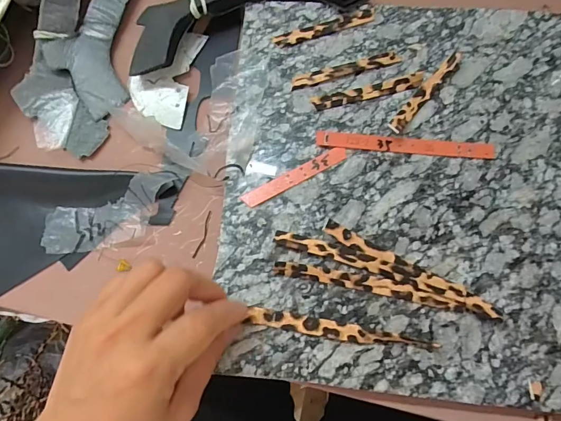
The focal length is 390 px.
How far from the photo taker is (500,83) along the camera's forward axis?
30.4cm

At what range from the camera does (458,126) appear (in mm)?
296

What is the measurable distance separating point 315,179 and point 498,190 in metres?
0.134

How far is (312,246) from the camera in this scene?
0.270 m

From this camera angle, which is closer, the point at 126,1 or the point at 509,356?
the point at 509,356

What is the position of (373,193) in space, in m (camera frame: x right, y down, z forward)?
(0.068, -0.012, 0.284)

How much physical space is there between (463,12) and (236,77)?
19.7 centimetres

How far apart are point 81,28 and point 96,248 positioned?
0.191 metres

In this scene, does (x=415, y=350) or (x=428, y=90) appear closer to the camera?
(x=415, y=350)

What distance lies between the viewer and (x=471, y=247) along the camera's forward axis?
272 millimetres

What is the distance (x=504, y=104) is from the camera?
0.299m

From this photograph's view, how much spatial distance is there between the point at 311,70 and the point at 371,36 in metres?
0.059

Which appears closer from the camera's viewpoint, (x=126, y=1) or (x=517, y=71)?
(x=517, y=71)

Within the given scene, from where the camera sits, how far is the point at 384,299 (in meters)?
0.265

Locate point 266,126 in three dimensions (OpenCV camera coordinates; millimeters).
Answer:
(-11, -65, 300)

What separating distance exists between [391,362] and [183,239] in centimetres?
17.2

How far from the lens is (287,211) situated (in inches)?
11.12

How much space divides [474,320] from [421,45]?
217 mm

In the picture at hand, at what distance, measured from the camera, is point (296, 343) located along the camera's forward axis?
0.259 metres

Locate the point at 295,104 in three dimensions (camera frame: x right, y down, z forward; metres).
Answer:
(0.012, -0.084, 0.305)

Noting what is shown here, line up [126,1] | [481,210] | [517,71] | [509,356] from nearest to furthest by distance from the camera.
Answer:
[509,356] → [481,210] → [517,71] → [126,1]

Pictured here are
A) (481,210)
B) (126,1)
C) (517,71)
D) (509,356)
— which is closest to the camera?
(509,356)

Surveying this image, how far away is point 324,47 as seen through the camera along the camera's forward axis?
0.318 metres
